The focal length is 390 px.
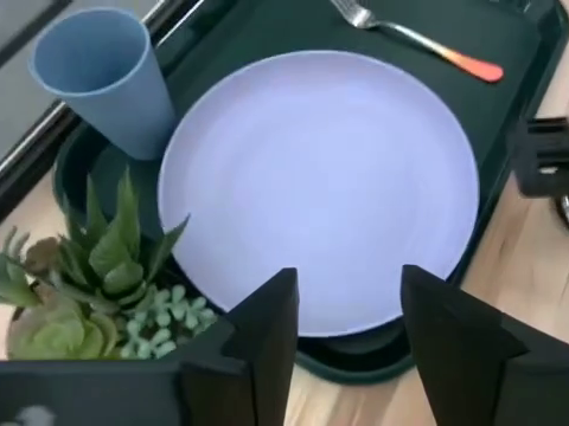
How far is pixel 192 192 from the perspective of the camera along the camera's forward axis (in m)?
0.328

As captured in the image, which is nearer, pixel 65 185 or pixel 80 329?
pixel 80 329

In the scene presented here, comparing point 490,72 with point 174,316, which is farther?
point 490,72

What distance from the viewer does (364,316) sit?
267 millimetres

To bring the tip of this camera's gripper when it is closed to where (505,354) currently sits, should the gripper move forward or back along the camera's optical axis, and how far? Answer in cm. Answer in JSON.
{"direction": "back", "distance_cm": 5.1}

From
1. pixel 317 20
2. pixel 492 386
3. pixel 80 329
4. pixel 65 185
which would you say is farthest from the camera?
pixel 317 20

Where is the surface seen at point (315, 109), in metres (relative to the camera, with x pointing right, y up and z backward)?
(0.030, 0.097, -0.360)

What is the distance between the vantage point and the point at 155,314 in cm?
24.4

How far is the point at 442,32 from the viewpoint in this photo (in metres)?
0.402

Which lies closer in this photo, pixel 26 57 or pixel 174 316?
pixel 174 316

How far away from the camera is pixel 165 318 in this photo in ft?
0.804

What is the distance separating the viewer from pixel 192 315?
0.255 meters

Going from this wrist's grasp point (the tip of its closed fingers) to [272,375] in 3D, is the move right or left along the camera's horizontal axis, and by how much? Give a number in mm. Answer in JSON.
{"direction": "left", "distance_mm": 21}

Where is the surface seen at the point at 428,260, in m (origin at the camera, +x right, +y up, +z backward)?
(0.109, -0.036, -0.283)

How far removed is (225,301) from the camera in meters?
0.280

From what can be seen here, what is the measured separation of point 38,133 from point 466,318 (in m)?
0.406

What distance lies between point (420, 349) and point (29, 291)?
260mm

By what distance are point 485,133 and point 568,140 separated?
13.2 cm

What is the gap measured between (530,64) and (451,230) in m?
0.225

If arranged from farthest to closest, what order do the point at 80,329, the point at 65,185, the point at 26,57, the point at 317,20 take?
the point at 26,57
the point at 317,20
the point at 65,185
the point at 80,329

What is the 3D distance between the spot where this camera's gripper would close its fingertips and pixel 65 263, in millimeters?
180

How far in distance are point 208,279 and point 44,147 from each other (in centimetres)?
20.7

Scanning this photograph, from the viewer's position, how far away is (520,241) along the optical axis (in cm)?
30.1

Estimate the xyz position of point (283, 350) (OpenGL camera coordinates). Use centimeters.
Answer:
(0.0, -2.9, -8.1)

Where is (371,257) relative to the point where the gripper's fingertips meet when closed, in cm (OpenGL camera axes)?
(5.1, -1.5, -19.2)

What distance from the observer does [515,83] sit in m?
0.367

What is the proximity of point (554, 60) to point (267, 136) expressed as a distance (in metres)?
0.289
